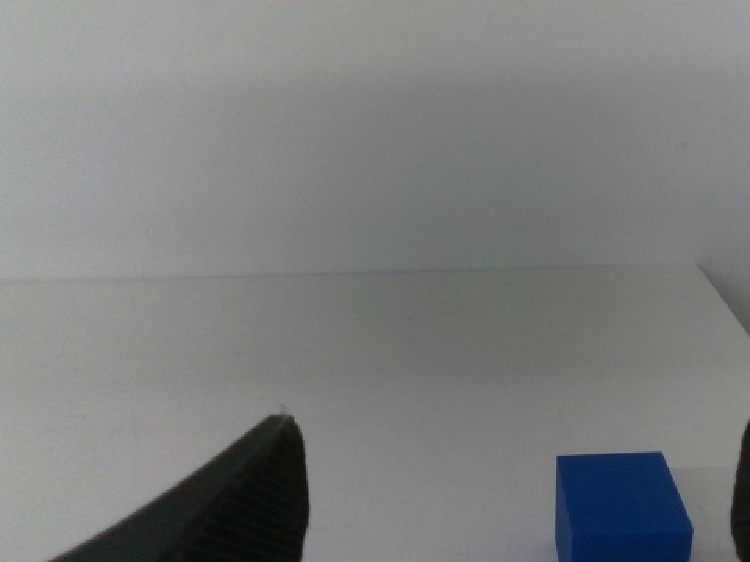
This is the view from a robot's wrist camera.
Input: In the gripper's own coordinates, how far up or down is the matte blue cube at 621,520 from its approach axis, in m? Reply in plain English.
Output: Jog 0.127 metres down.
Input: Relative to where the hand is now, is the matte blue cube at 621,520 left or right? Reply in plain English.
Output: Hmm, right.
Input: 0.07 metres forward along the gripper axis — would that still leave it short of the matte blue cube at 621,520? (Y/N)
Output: Y
